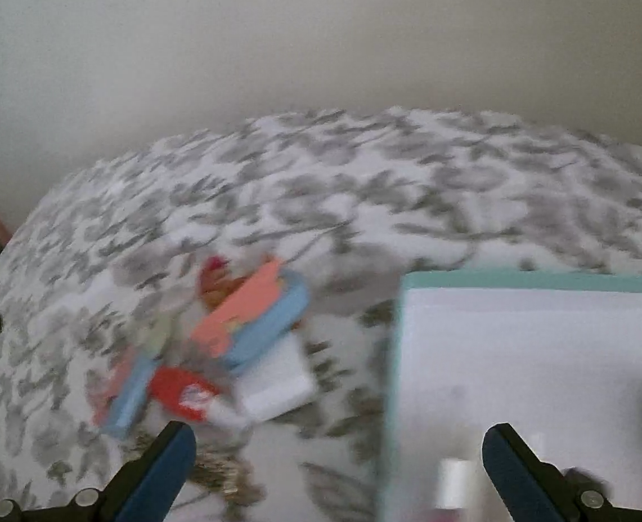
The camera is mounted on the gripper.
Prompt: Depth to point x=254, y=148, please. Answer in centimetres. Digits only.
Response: 41

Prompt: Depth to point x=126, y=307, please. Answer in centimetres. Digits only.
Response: 28

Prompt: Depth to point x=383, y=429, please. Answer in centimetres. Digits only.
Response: 17

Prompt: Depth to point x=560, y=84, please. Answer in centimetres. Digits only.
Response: 34

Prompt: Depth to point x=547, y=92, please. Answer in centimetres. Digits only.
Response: 35

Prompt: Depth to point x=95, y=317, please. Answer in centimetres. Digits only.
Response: 28

